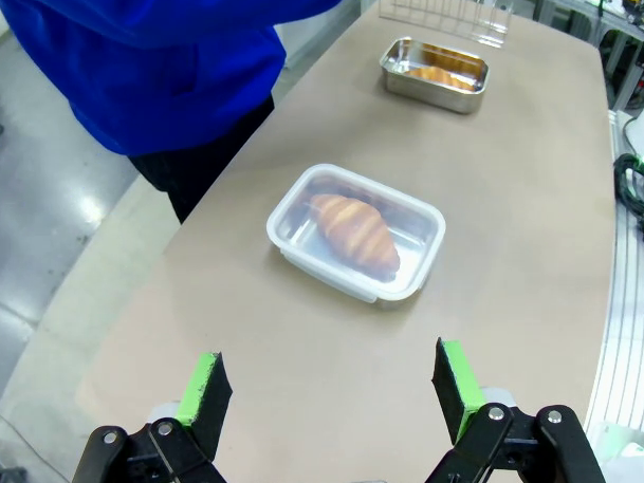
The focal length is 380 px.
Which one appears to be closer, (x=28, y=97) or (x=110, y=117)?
(x=110, y=117)

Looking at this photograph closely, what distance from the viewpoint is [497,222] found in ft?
1.621

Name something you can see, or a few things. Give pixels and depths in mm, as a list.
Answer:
- lidded croissant [353,233]: 459 mm

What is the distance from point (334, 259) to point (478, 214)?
21.1 centimetres

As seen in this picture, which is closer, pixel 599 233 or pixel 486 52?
pixel 599 233

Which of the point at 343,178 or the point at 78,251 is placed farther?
the point at 78,251

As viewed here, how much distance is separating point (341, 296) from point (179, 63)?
0.360 m

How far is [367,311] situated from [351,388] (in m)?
0.094

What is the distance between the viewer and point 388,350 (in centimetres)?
42.0

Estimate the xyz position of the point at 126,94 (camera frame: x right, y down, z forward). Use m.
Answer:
(-0.244, -0.184, 0.413)

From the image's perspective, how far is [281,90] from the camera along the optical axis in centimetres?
207.0

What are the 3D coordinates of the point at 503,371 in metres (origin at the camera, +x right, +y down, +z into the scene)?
(0.211, 0.150, 0.394)

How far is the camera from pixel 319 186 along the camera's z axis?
20.29 inches

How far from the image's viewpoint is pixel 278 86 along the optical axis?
2.094m

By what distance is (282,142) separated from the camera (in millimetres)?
595

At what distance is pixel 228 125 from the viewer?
0.574m

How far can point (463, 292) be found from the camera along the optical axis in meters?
0.448

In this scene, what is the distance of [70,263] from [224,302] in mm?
1600
